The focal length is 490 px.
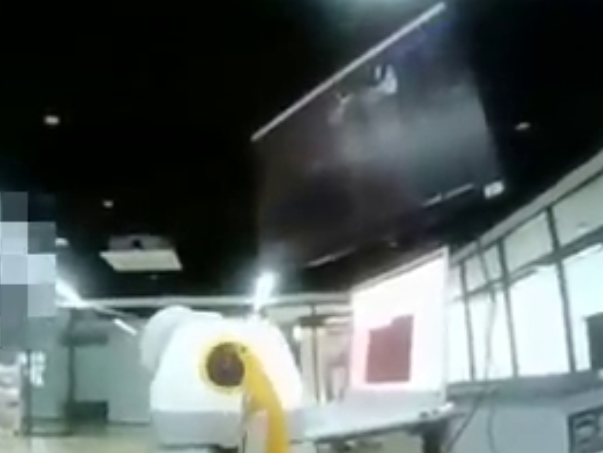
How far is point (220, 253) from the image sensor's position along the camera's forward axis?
5.124 m

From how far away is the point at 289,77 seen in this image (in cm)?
283.3

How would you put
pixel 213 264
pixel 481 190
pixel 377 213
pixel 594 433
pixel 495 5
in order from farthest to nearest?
1. pixel 213 264
2. pixel 495 5
3. pixel 594 433
4. pixel 377 213
5. pixel 481 190

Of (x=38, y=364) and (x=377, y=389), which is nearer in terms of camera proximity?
(x=377, y=389)

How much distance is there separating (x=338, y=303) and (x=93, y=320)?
2702 millimetres

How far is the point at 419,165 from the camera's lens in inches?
31.07

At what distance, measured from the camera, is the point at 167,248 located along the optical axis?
4.984 metres

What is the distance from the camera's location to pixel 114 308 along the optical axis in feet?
16.680

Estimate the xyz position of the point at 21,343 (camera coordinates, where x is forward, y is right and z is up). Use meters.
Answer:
(4.683, -3.093, -1.286)

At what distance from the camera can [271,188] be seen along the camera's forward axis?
3.682ft

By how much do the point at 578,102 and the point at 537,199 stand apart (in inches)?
65.39

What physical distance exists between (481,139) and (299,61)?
2.196 meters

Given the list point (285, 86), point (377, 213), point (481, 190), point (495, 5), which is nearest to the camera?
point (481, 190)

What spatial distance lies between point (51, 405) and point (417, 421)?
5.083 m

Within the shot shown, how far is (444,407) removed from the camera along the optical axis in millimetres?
675

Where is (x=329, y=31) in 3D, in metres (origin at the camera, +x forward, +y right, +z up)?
(2.498, 0.161, 1.057)

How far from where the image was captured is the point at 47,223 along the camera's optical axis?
13.820ft

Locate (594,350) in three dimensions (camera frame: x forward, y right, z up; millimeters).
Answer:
(3466, 2474, -997)

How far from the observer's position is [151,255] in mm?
5102

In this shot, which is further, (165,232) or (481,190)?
(165,232)

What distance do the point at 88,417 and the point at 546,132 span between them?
5121mm

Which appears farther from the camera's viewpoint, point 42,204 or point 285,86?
point 42,204

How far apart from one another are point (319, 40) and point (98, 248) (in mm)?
3445
